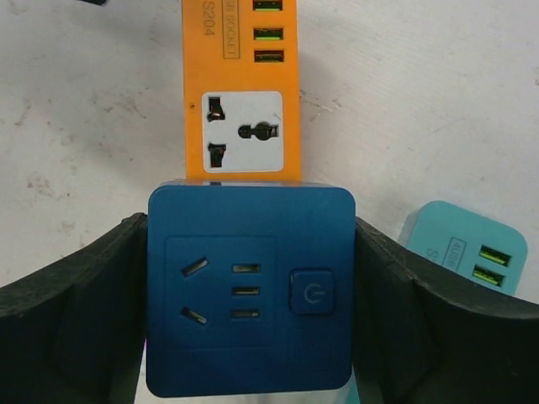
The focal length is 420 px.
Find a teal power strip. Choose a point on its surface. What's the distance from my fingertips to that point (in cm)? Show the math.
Where the fingertips would meet: at (246, 223), depth ≈ 14.9 cm
Teal power strip: at (472, 244), depth ≈ 18.6 cm
Ahead = object depth − fingertip depth = 18.6 − 14.9 = 3.7 cm
Right of the fingertips ≈ 10.0 cm
Down from the fingertips ≈ 1.4 cm
Total distance = √(ahead² + right² + down²) = √(3.7² + 10.0² + 1.4²) = 10.8 cm
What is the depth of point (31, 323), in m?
0.064
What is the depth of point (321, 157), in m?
0.237
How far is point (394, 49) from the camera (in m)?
0.246
